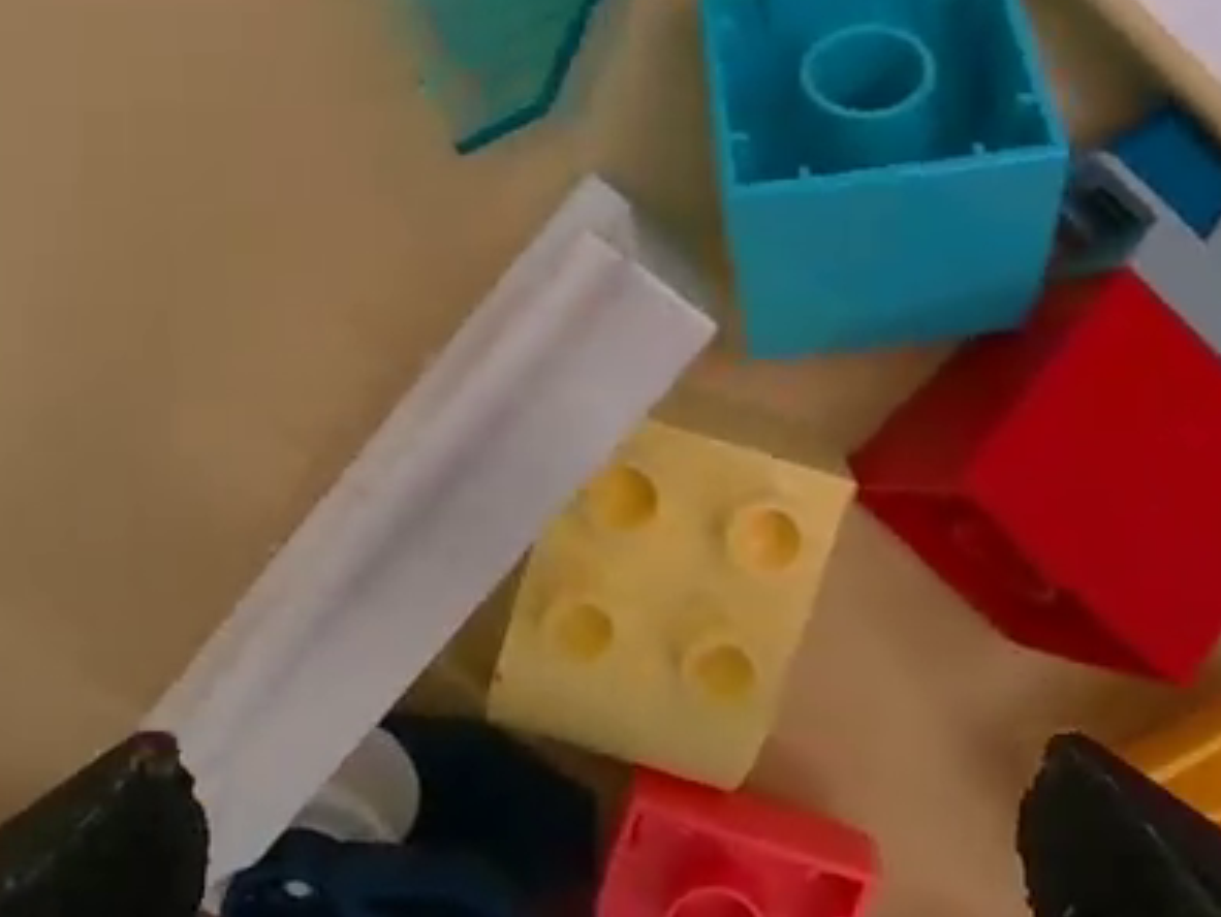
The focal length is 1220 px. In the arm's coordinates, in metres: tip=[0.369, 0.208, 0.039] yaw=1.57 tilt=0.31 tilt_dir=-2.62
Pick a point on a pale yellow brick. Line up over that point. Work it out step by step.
Pale yellow brick: pixel (670, 599)
Going straight down, the gripper lands at: (665, 603)
Error right in the image ≈ 0.001 m
Error up in the image ≈ 0.001 m
Image right, in the arm's axes = (cos(yaw), sin(yaw)) = (cos(1.57), sin(1.57)) = (0.001, 1.000)
Image up, in the arm's axes = (-sin(yaw), cos(yaw)) = (-1.000, 0.001)
Move = error right * image right + error up * image up = 0.001 * (0.001, 1.000) + 0.001 * (-1.000, 0.001) = (-0.001, 0.001) m
New position = tip + move = (0.369, 0.208) + (-0.001, 0.001) = (0.368, 0.209) m
Length of the move = sqrt((-0.001)^2 + 0.001^2) = 0.001 m
Already lined up (within 0.02 m)? 0.001 < 0.02, so yes
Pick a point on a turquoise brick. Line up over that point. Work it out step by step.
Turquoise brick: pixel (878, 137)
Going straight down, the gripper lands at: (665, 603)
Error right in the image ≈ 0.022 m
Error up in the image ≈ 0.051 m
Image right, in the arm's axes = (cos(yaw), sin(yaw)) = (cos(1.57), sin(1.57)) = (0.001, 1.000)
Image up, in the arm's axes = (-sin(yaw), cos(yaw)) = (-1.000, 0.001)
Move = error right * image right + error up * image up = 0.022 * (0.001, 1.000) + 0.051 * (-1.000, 0.001) = (-0.051, 0.022) m
New position = tip + move = (0.369, 0.208) + (-0.051, 0.022) = (0.318, 0.230) m
Length of the move = sqrt((-0.051)^2 + 0.022^2) = 0.056 m
Already lined up (within 0.02 m)? 0.056 >= 0.02, so no
